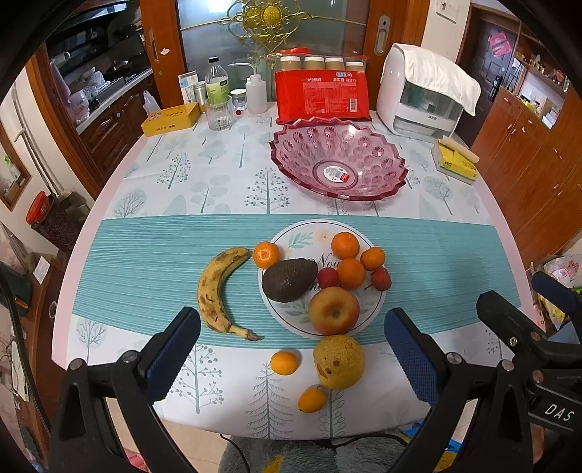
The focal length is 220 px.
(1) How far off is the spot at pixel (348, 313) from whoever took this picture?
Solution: 26.2 centimetres
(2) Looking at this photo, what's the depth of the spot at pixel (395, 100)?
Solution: 48.3 centimetres
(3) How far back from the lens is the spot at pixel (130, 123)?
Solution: 119.5 centimetres
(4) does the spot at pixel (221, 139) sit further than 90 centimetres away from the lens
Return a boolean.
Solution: False
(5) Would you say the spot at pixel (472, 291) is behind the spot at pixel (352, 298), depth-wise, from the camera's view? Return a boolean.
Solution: True
